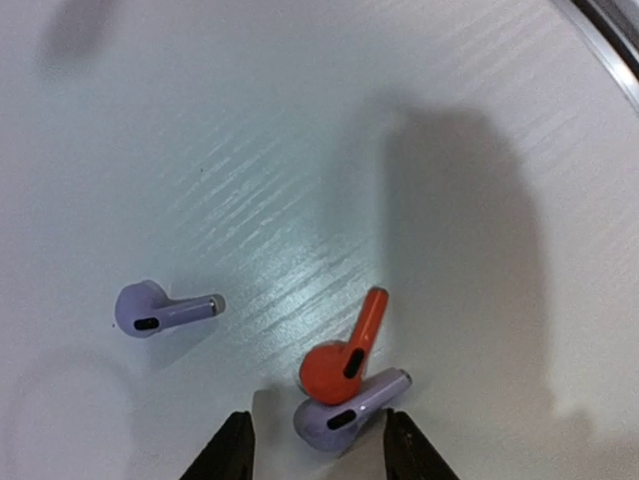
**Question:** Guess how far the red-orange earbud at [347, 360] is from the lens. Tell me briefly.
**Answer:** About 9.0 centimeters.

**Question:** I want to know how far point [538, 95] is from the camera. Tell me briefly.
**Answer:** It's about 9.0 centimeters away.

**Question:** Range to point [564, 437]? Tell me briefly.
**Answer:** Estimated at 8.6 centimeters.

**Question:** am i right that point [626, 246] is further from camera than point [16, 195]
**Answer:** No

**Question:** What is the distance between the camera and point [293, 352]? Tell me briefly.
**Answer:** Estimated at 9.9 centimeters.

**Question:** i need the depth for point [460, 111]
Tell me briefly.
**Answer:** I'd say 9.4 centimeters.

